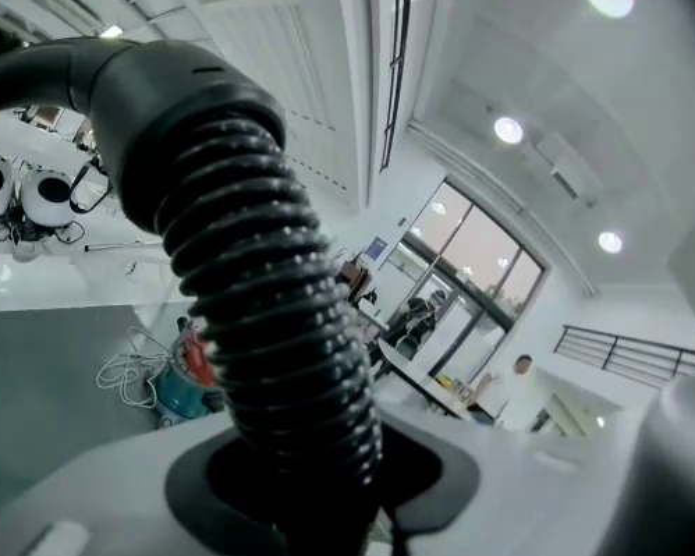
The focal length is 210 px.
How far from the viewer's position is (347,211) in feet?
15.424

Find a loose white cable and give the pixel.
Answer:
(120,363)

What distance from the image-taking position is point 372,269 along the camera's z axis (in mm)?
4558

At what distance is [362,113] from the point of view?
77.70 inches

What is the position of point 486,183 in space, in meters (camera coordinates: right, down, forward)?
(3.211, -2.196, 4.286)

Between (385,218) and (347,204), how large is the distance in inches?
35.43

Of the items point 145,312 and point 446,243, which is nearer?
point 145,312

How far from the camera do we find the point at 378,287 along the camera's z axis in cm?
472.3

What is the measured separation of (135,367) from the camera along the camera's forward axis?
678 millimetres

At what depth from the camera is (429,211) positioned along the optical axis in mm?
4816

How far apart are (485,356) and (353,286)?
373.6cm

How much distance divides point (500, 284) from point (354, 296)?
11.897 ft

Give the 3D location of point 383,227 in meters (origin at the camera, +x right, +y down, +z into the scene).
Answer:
(0.808, -1.113, 4.642)

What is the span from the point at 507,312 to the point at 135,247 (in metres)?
6.479

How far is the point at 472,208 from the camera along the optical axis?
4.776 m

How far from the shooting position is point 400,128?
4.199 meters

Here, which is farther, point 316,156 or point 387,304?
point 387,304

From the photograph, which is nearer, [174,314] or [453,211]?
[174,314]
